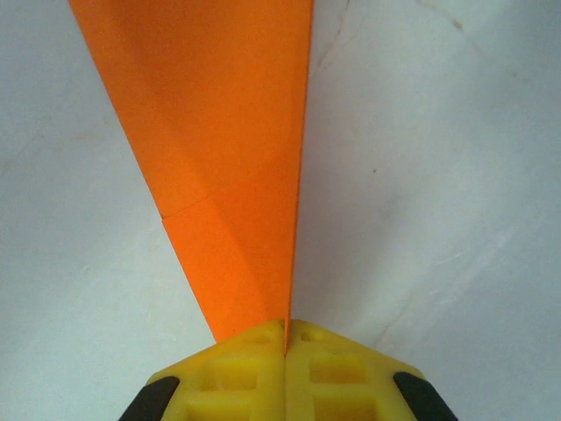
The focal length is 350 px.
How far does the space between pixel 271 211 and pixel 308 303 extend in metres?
0.031

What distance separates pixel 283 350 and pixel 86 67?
107 mm

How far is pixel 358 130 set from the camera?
0.353 feet

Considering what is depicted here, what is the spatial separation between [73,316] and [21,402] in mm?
34

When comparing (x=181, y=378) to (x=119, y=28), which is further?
(x=119, y=28)

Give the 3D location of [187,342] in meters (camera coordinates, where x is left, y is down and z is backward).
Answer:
(0.030, 0.043, -0.111)

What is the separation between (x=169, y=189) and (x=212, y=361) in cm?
5.9

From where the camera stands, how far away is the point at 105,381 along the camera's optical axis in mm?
113

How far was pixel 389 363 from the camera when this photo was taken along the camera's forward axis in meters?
0.067

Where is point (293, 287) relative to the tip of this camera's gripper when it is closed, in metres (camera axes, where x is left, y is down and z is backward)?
(-0.002, -0.011, -0.015)

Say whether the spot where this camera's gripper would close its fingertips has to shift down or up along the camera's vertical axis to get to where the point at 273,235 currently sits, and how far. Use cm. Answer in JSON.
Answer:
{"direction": "up", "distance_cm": 2.7}

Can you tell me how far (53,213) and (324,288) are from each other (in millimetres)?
92

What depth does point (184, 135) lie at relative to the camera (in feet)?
0.356

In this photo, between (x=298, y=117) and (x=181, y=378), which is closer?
(x=181, y=378)

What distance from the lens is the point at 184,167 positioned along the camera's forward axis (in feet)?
0.357

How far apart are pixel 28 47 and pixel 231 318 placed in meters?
0.111

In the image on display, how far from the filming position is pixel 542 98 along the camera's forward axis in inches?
4.12

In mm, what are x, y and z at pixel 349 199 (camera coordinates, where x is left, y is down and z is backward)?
(-21, -3, -108)

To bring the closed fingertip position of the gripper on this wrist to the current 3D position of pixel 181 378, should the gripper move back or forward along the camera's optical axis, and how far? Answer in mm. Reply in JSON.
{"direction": "back", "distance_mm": 30}

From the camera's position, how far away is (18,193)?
113mm

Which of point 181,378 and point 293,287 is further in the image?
point 293,287

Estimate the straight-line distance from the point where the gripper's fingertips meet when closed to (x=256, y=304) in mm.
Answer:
18

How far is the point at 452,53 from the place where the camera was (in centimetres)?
10.6

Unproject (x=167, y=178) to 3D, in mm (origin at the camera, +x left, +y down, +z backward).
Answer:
(36, -10, -110)

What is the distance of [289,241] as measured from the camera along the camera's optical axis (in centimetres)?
10.8
